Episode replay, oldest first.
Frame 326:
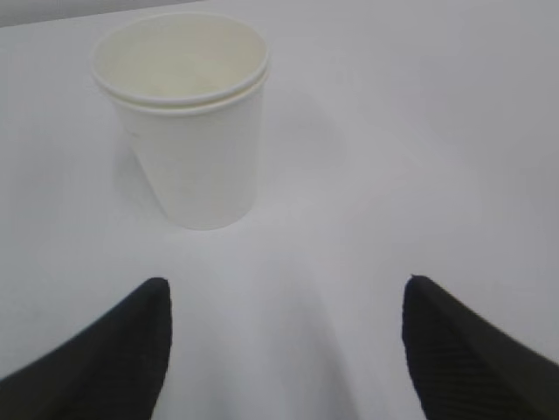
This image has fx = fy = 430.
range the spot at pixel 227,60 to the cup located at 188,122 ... 53 millimeters
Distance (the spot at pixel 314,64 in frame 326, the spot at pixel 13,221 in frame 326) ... 234 millimeters
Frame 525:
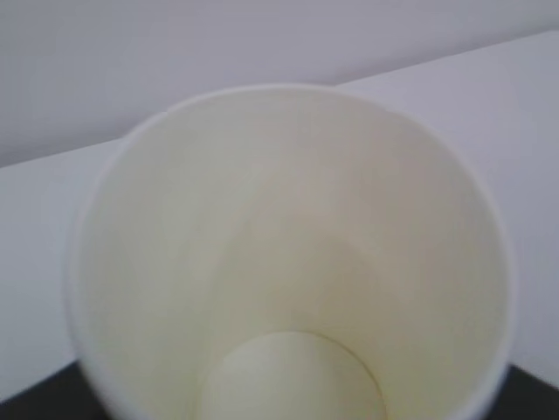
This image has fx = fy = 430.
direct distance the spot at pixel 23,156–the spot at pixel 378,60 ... 371 millimeters
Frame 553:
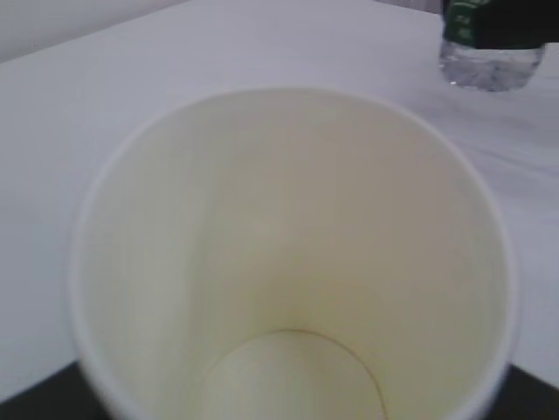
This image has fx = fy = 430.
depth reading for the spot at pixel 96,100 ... 356 millimeters
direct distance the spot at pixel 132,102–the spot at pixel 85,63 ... 97 millimeters
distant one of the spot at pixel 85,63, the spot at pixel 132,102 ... The spot at pixel 85,63
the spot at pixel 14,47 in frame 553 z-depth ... 436 millimeters
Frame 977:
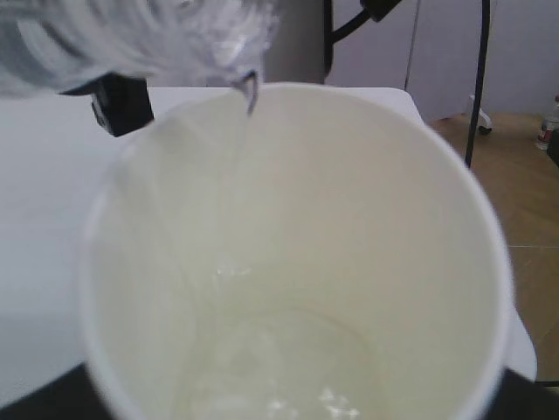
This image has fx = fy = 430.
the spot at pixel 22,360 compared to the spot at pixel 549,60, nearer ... The spot at pixel 22,360
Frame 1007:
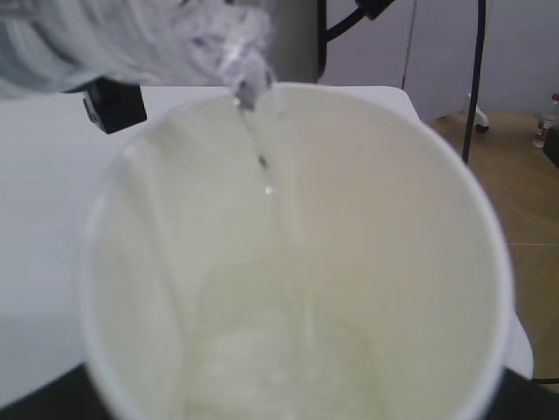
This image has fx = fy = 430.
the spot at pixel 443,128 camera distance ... 1774 millimeters
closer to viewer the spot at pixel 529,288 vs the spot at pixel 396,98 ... The spot at pixel 396,98
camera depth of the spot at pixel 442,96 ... 1659 millimeters
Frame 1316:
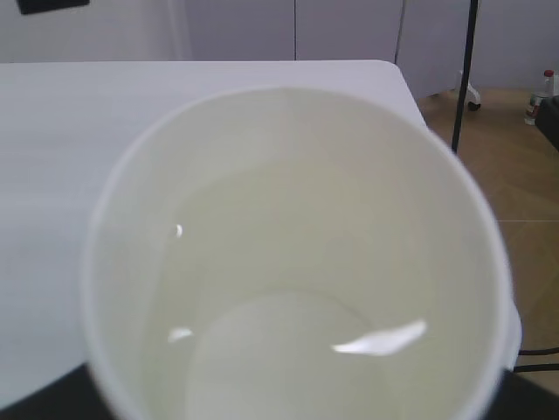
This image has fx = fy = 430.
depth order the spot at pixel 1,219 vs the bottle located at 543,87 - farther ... The bottle located at 543,87
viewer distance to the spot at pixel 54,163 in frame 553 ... 287 millimeters
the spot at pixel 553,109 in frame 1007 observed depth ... 1898 millimeters
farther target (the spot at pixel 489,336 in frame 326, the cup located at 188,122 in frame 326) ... The cup located at 188,122 in frame 326
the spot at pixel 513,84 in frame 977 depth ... 1781 millimeters
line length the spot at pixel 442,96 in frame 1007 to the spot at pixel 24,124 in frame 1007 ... 1523 millimeters
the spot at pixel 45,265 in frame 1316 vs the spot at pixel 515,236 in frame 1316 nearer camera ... The spot at pixel 45,265 in frame 1316
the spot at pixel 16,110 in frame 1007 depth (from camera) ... 498 millimeters
